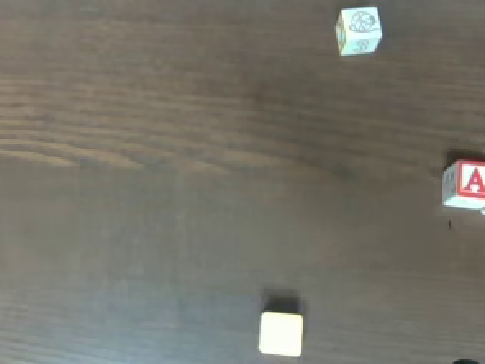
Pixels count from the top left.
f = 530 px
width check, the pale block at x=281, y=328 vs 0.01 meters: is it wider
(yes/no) Yes
